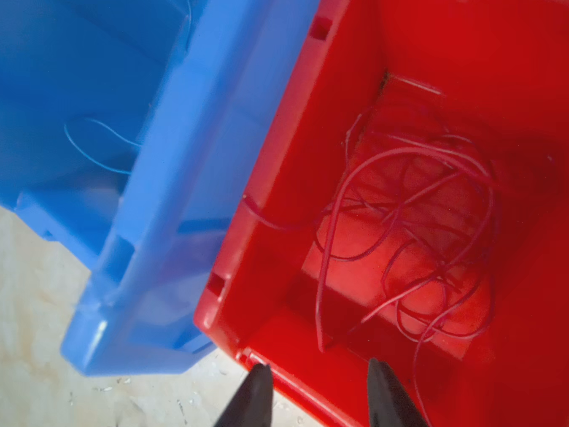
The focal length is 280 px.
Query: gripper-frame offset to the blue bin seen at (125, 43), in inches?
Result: 4.6 in left, 3.7 in up and 5.0 in forward in the gripper frame.
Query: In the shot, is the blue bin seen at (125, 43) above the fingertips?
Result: Yes.
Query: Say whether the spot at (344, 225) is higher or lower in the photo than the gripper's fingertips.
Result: In the photo, the spot at (344, 225) appears higher than the gripper's fingertips.
